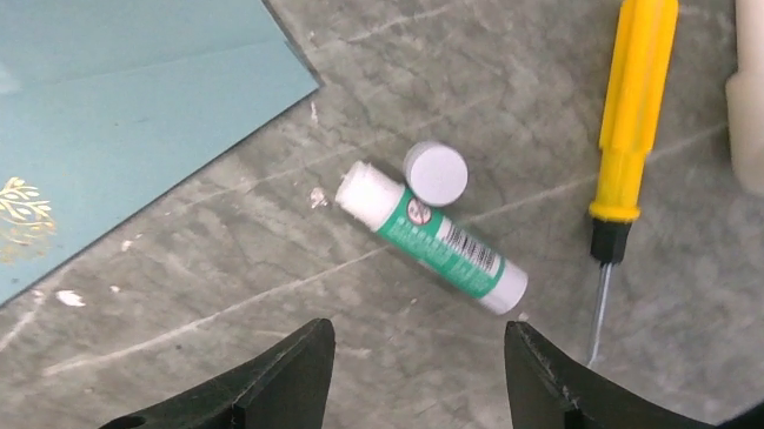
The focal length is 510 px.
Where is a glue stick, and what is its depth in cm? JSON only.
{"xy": [376, 199], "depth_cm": 17.2}
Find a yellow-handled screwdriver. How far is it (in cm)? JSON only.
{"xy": [652, 47], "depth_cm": 17.5}
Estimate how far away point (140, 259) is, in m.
0.18
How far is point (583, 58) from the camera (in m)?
0.19
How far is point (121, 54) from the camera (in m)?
0.16
